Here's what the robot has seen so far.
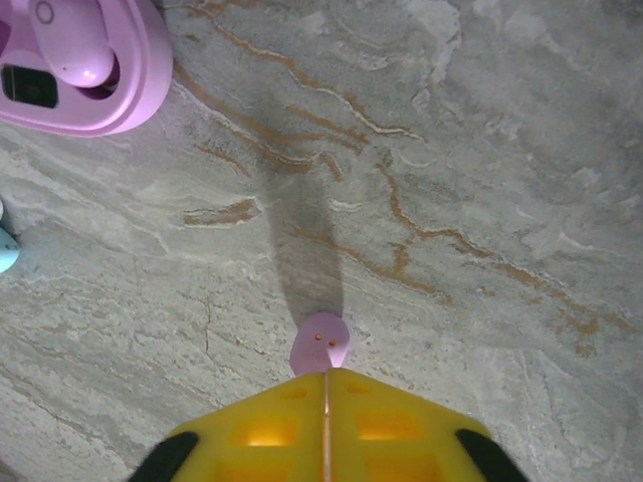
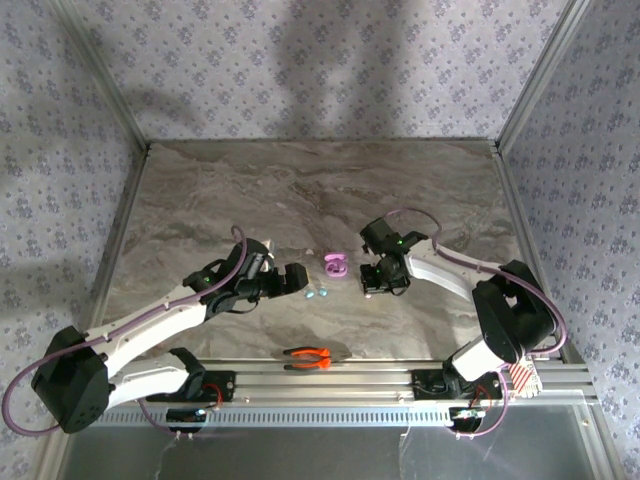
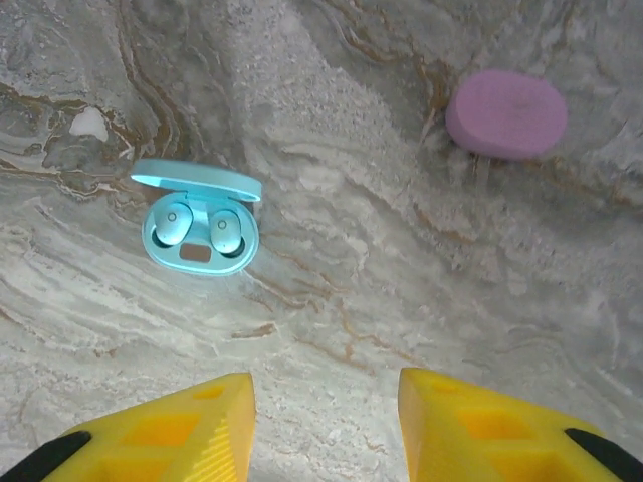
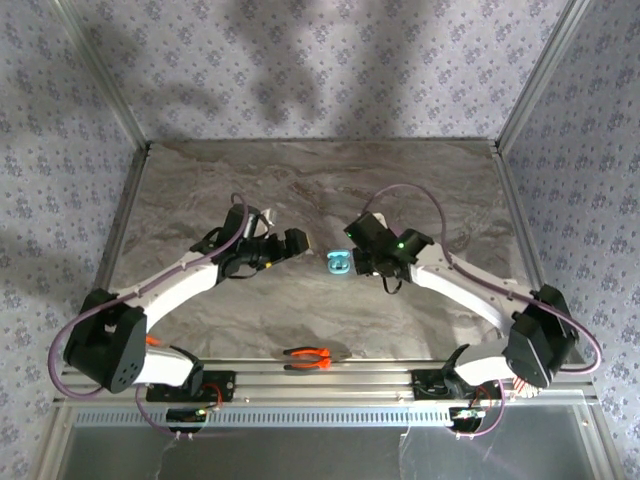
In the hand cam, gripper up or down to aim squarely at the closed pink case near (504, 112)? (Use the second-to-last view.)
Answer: up
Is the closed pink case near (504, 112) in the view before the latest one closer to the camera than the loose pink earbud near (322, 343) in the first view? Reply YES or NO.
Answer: NO
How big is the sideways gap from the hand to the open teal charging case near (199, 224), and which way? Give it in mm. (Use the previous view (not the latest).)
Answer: 63 left
